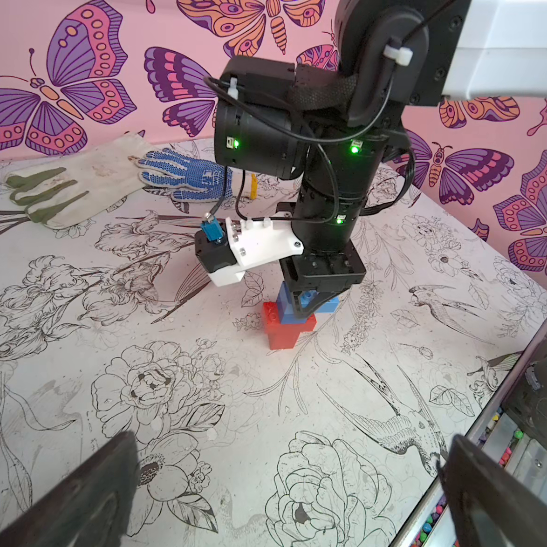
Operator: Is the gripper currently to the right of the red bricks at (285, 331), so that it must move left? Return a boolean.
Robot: True
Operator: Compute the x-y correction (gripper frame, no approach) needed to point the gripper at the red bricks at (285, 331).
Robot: Left: 1.0 cm and down: 14.7 cm.
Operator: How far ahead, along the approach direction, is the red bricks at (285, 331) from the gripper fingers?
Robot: About 25.3 cm.
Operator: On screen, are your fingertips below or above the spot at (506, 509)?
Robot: Above.
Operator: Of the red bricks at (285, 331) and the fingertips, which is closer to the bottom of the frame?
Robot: The fingertips.
